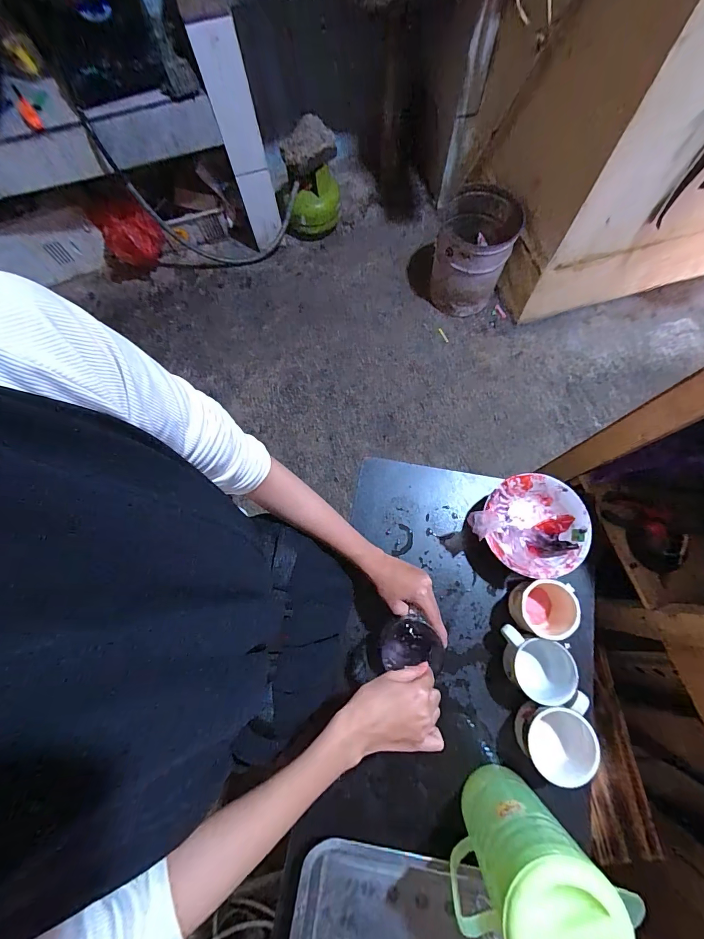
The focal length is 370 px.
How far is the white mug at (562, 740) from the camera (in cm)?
50.3
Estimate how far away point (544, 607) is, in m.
0.51
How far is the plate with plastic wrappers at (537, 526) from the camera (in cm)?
58.1
